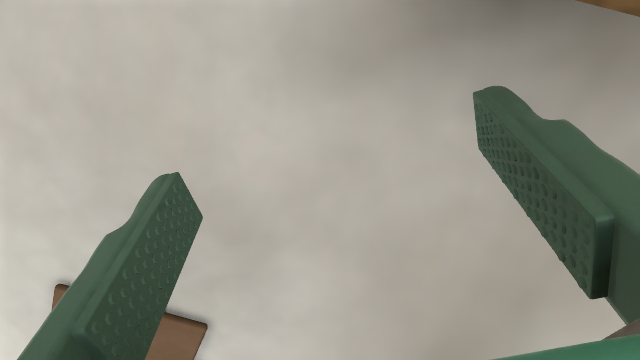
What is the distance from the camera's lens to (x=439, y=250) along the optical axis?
27.5 cm

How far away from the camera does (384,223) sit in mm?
263

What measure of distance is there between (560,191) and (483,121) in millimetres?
49

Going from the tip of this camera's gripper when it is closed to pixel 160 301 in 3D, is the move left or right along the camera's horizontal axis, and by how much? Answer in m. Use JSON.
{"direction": "left", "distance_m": 0.048}

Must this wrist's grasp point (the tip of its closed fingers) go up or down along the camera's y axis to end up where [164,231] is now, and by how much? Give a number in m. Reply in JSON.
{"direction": "down", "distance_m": 0.023}

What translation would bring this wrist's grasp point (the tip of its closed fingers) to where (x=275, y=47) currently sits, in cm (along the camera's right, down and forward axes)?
(-2.5, -6.0, 6.0)

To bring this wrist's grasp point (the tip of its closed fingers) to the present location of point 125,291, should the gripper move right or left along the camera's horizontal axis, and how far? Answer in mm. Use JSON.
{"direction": "left", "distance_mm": 52}

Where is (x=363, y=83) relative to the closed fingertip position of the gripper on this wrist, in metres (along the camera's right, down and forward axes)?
(0.021, -0.044, 0.070)

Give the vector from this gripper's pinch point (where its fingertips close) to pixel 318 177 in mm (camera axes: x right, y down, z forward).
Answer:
(-3, 5, 99)

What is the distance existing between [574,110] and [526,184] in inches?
6.10

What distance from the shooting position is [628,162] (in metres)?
0.241

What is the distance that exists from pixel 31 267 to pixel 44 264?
0.034ft

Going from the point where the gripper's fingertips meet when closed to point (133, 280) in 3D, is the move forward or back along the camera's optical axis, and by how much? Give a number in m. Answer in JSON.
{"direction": "back", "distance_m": 0.037}

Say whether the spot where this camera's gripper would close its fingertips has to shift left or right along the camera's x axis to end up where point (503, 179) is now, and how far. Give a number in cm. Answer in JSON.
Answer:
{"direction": "right", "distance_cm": 5.2}

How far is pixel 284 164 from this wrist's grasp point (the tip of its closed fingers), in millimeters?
97

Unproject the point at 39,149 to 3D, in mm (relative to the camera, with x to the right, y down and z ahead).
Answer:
(-161, -18, 235)

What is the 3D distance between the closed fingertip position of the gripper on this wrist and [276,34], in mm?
90

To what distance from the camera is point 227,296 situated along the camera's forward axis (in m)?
0.297

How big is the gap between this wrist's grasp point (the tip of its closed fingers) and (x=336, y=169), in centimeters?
9.7

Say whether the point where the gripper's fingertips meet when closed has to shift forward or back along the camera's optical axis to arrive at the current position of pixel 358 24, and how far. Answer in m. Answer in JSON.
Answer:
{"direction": "forward", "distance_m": 0.054}
